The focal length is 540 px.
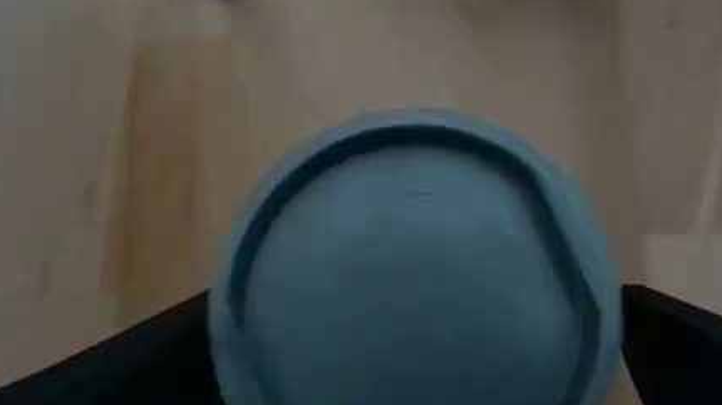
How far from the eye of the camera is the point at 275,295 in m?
0.09

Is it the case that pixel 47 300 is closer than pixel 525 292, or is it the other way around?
pixel 525 292

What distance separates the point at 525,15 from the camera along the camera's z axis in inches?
6.10

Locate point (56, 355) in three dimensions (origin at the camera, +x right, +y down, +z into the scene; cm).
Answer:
(-7.8, 4.0, 14.3)

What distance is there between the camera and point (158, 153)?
0.504 ft

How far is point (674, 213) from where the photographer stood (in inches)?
5.47

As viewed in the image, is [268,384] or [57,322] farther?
[57,322]

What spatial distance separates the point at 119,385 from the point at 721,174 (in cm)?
15.0

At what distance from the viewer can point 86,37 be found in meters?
0.16

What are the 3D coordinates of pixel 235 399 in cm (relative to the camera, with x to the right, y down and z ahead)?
(-1.9, 3.0, 8.2)

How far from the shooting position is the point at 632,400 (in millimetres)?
129

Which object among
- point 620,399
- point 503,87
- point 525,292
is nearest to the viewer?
point 525,292

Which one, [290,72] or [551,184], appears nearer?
[551,184]

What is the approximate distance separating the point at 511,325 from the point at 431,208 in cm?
2.2

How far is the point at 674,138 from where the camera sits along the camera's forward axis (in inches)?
5.65

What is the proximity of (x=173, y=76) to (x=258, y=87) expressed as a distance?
0.98 inches

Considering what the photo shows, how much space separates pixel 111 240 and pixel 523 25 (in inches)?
5.07

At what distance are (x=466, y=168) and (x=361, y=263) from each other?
0.074 ft

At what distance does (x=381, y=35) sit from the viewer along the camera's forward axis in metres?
0.16

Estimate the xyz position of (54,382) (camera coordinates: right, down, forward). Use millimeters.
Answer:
(-36, 21, 65)

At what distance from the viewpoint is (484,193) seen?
8.5 centimetres

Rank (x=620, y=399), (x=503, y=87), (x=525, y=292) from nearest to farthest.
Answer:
(x=525, y=292) → (x=620, y=399) → (x=503, y=87)

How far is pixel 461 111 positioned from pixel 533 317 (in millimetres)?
80
